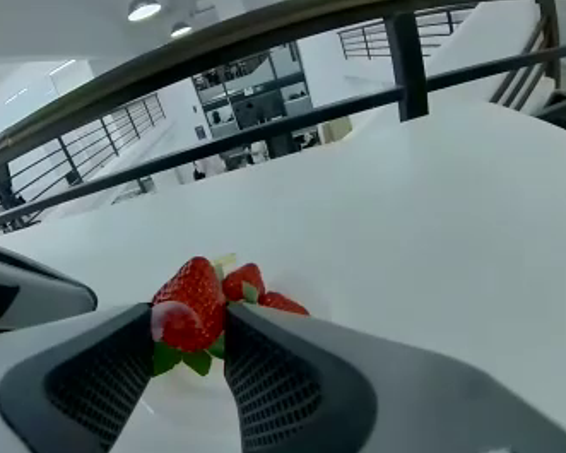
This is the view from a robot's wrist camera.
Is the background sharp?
No, the background looks soft and lacks fine detail.

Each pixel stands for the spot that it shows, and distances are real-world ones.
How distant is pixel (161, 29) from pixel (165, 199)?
7.02m

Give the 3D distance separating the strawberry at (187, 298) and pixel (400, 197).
0.26m

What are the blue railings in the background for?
The railings are black rather than blue, and they appear to be a safety barrier.

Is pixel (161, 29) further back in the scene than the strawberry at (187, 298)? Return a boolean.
true

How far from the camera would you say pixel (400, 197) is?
0.29m

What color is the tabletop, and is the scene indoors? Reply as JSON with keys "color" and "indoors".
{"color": "white", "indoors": true}

